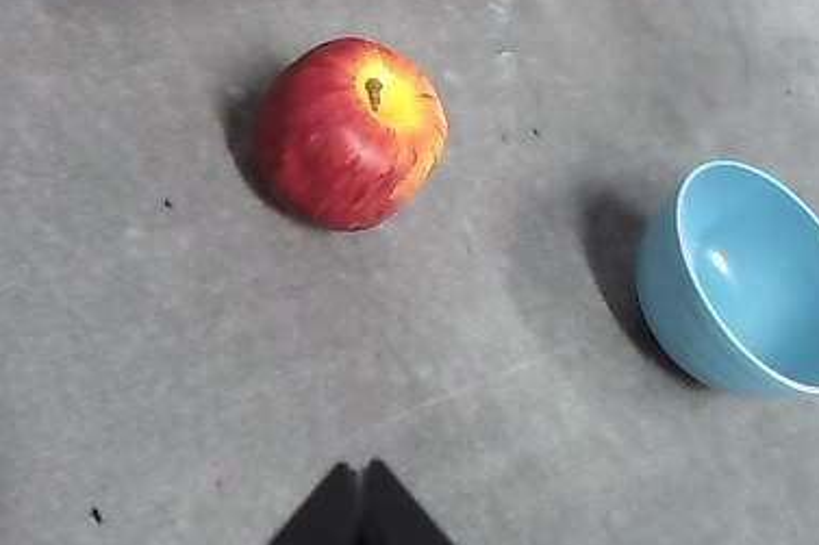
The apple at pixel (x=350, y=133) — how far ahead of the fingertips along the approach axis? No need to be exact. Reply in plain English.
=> About 10 in along the axis.
